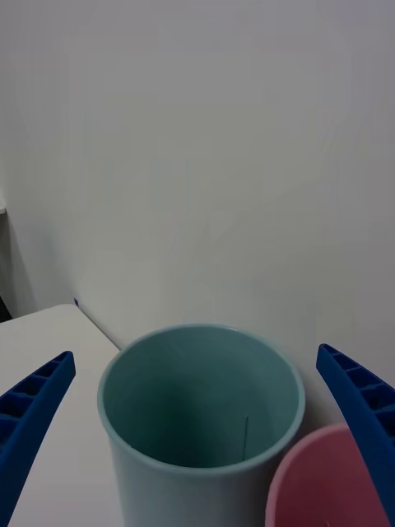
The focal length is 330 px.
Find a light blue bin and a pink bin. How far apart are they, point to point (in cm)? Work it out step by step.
Light blue bin: pixel (165, 495), depth: about 20.8 cm
Pink bin: pixel (330, 482), depth: about 22.2 cm
Offset in the image plane: about 11.3 cm
Depth offset = 22.2 - 20.8 = 1.4 cm
Distance = sqrt(offset in the image plane^2 + depth offset^2) = sqrt(11.3^2 + 1.4^2) = 11.4 cm
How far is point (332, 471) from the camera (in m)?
0.220
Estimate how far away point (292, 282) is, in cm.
28.2
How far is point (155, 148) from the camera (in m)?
0.391
